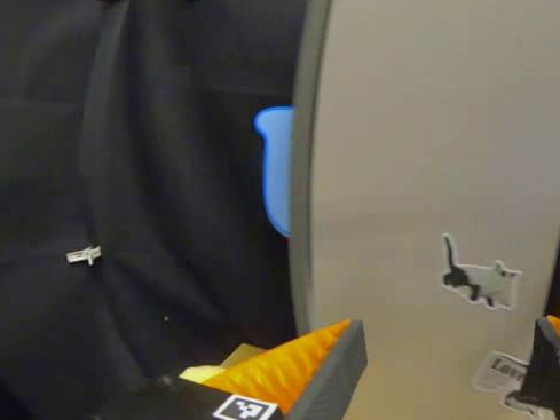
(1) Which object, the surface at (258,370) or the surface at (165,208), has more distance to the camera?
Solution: surface at (165,208)
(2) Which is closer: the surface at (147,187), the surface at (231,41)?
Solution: surface at (231,41)
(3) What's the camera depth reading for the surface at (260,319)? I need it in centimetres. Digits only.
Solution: 81.8
